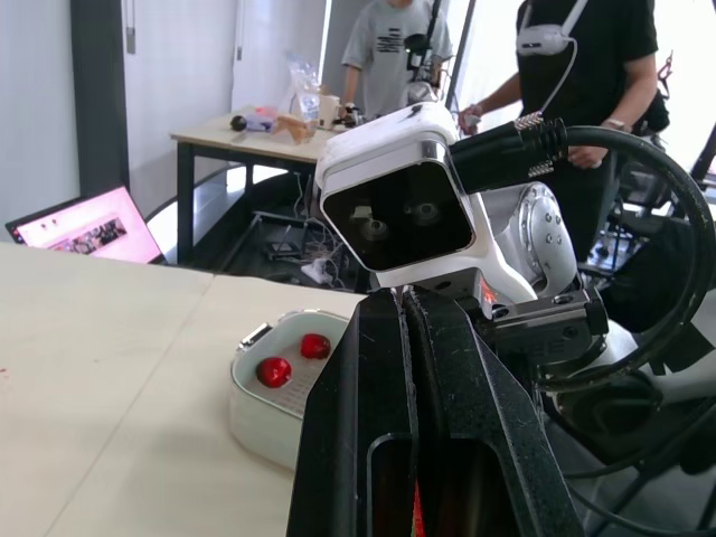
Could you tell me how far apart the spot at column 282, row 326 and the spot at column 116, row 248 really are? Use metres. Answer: 0.686 metres
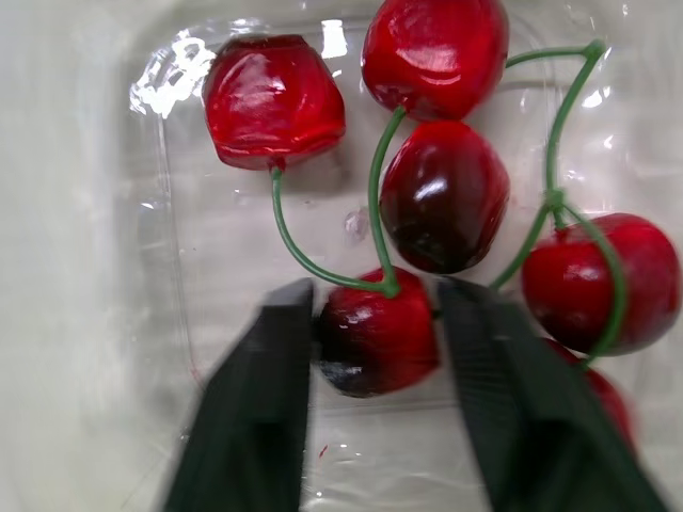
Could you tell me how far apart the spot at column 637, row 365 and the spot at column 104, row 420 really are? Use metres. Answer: 0.143 metres
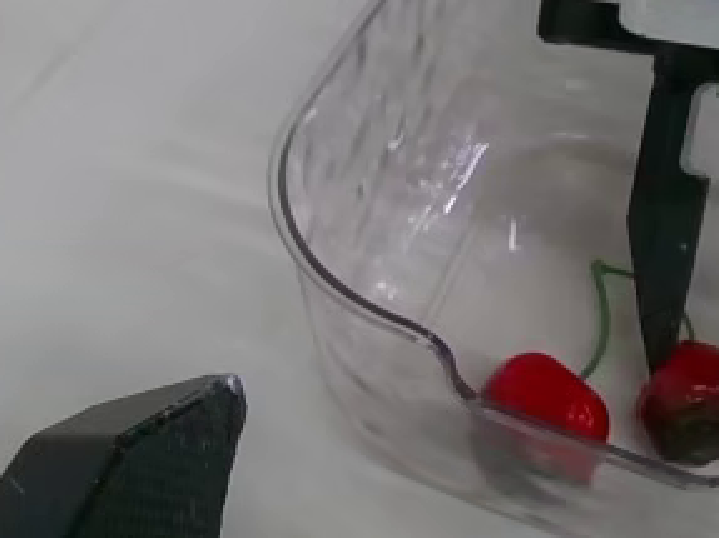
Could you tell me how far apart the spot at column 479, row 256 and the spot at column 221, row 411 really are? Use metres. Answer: 0.178 metres
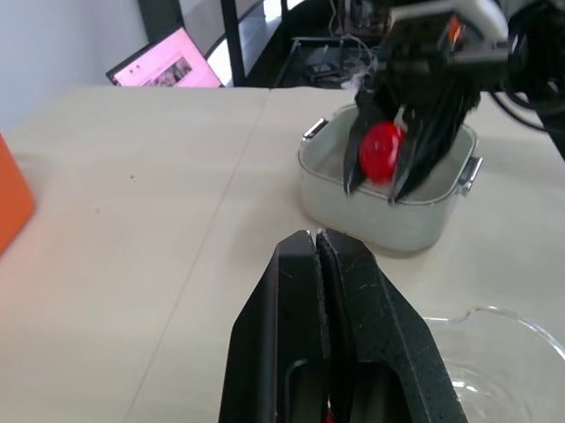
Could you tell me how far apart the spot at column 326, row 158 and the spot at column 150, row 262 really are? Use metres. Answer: 0.211 metres
